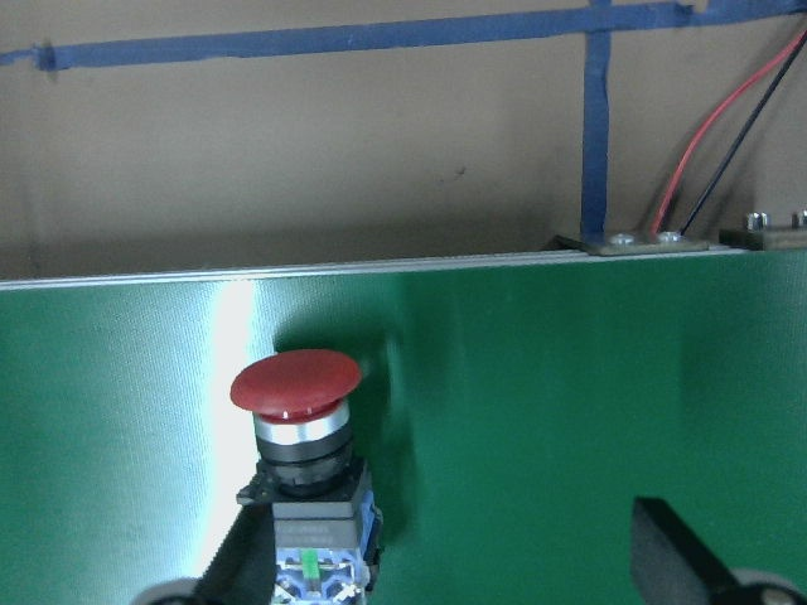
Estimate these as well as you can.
**Question:** What depth would a depth sensor at the camera report for the red button at <293, 385>?
(A) 169 millimeters (B) 94 millimeters
**Answer:** (A)

**Question:** Determine the length of the red button at <293, 385>.
(A) 37 millimeters (B) 66 millimeters
**Answer:** (A)

